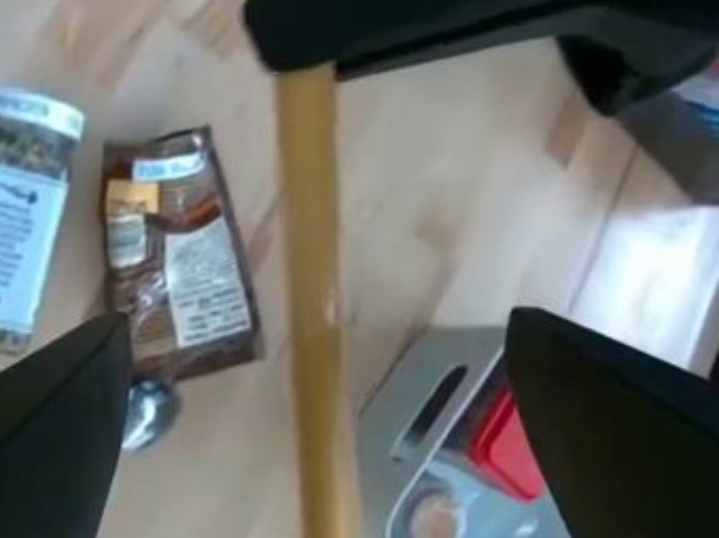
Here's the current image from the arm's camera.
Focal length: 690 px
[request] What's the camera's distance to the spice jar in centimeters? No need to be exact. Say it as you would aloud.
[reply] Twenty-eight centimetres
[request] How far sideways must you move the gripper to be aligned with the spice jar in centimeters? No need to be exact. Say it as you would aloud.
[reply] Twelve centimetres to the left
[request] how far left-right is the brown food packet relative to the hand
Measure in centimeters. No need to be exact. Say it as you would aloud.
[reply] Six centimetres to the left
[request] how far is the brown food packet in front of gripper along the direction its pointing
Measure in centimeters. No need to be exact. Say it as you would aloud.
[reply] Twenty-one centimetres
